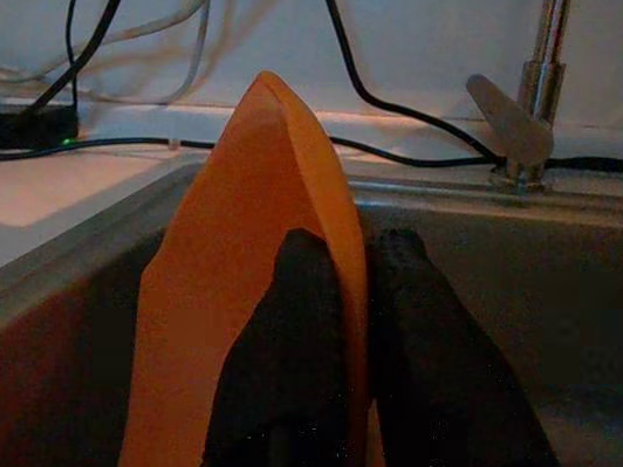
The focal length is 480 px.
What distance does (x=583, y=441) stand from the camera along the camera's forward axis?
34.9 centimetres

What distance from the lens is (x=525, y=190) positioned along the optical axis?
0.341 m

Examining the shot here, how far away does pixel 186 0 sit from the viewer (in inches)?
15.91

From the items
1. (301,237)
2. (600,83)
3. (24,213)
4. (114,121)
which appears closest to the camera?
(301,237)

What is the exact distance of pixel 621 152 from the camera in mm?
372

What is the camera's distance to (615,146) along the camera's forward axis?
0.372 meters

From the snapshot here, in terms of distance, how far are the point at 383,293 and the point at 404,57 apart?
14.06 inches

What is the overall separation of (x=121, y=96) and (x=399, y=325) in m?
0.466

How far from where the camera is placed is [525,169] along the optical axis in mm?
331

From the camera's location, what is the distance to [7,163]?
1.302 ft

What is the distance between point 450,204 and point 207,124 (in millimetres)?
239

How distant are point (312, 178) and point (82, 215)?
0.836ft

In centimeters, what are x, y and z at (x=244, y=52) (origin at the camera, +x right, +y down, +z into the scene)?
(-6.1, -16.5, 41.6)

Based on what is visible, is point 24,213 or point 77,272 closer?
point 77,272

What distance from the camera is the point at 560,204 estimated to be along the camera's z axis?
0.325 metres

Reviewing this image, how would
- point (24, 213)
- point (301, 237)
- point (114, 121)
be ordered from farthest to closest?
point (114, 121) → point (24, 213) → point (301, 237)

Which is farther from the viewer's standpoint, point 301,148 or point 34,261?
point 34,261

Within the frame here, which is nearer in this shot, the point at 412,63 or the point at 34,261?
the point at 34,261

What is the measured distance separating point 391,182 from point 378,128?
7.1cm

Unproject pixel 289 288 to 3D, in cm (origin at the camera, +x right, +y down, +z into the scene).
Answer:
(-0.3, 0.8, 7.2)

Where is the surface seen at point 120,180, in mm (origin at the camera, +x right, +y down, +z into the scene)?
(-149, -41, 362)

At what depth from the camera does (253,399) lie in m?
0.059

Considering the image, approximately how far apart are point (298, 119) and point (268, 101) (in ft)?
0.087
